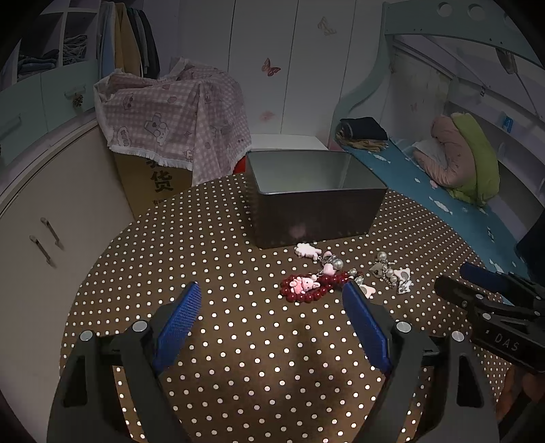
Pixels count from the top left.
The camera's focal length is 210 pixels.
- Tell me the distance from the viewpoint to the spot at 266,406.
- 10.9 cm.
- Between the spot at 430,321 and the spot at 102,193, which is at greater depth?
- The spot at 102,193.
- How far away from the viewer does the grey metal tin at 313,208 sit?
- 19.6 cm.
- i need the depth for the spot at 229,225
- 24.1 cm.
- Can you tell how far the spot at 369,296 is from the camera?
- 17.8 cm.
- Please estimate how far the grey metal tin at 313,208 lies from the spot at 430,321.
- 17.3 cm.
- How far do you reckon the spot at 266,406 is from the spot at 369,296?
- 13.2 cm.
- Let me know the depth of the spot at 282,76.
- 115.0 cm.
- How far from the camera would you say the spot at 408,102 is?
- 126.0 cm.
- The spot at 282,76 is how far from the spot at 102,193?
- 126.5 cm.
